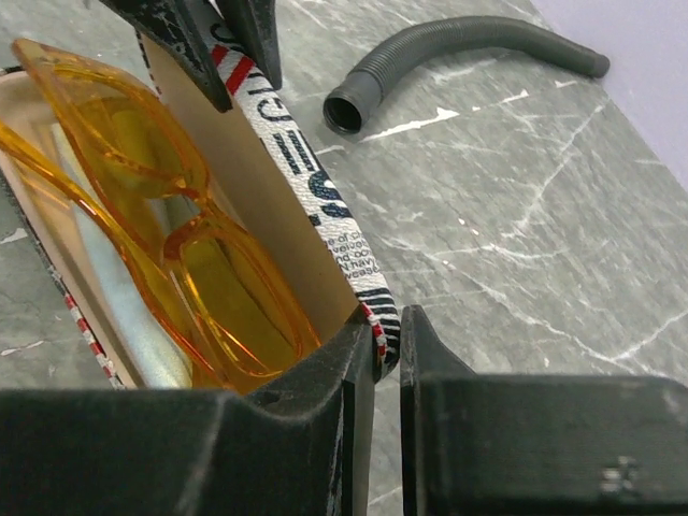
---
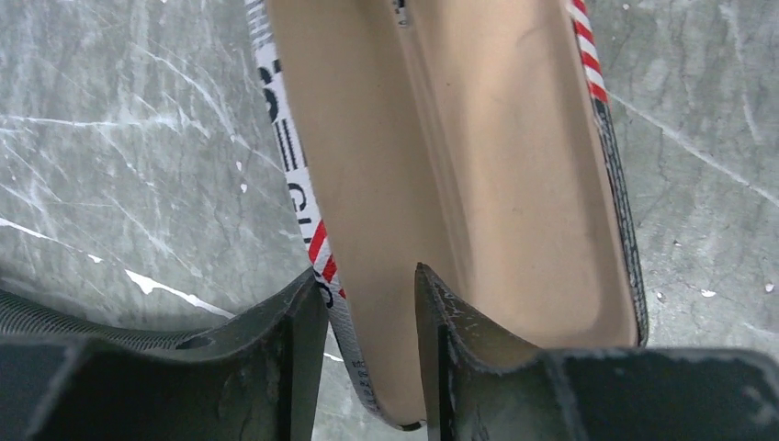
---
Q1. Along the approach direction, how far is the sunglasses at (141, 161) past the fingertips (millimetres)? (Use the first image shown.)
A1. Roughly 46 millimetres

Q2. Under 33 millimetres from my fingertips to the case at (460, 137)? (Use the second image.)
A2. No

